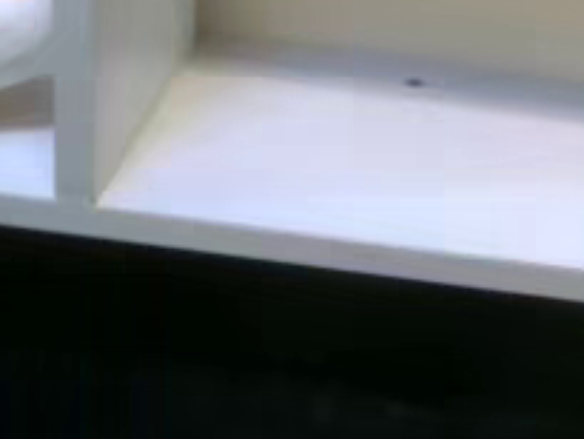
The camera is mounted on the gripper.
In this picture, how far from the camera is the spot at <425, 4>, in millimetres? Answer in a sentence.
Relative to the camera, the spot at <425, 4> sits at a depth of 474 millimetres.
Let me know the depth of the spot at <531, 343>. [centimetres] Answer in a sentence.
The estimated depth of the spot at <531, 343> from the camera is 41.9 centimetres.
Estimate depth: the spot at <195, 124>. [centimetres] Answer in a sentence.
Along the camera's viewing axis, the spot at <195, 124> is 38.5 centimetres out.
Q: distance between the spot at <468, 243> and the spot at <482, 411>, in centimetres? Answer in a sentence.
The actual distance between the spot at <468, 243> and the spot at <482, 411> is close to 9.3 centimetres.
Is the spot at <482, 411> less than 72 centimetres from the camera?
yes
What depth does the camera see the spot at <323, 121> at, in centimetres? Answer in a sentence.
Looking through the camera, the spot at <323, 121> is about 40.3 centimetres away.
